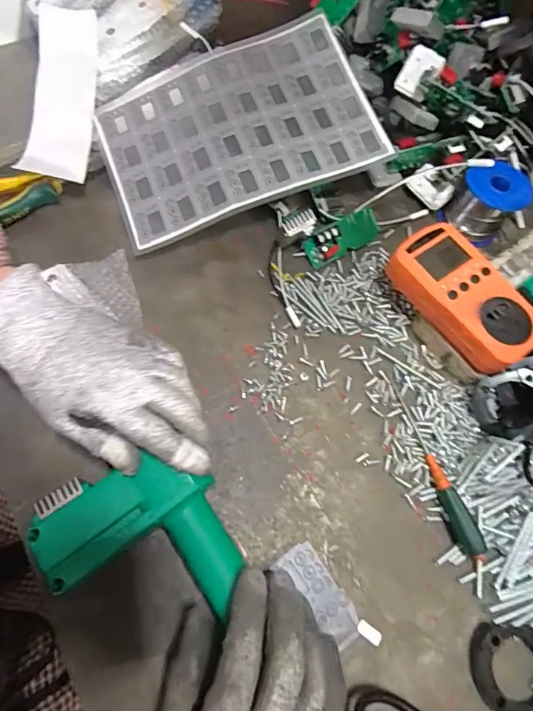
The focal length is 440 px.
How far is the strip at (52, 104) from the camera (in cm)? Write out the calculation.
Edge pixels: (74, 10), (50, 177)
Real span across the line of sight ≈ 18.6 cm
Span in the image = √((74 - 50)² + (177 - 10)²) = 169 px
Distance from the camera = focal length · real span / span in the image = 440 · 18.6 / 169 = 48.4 cm
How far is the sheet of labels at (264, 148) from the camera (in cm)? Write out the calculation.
Edge pixels: (111, 178), (359, 83)
Real span across the line of sight ≈ 26.8 cm
Span in the image = √((359 - 111)² + (178 - 83)²) = 266 px
Distance from the camera = focal length · real span / span in the image = 440 · 26.8 / 266 = 44.3 cm
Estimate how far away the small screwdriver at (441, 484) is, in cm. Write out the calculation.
Edge pixels: (384, 373), (481, 564)
Real span across the line of sight ≈ 17.2 cm
Span in the image = √((481 - 384)² + (564 - 373)²) = 214 px
Distance from the camera = focal length · real span / span in the image = 440 · 17.2 / 214 = 35.4 cm
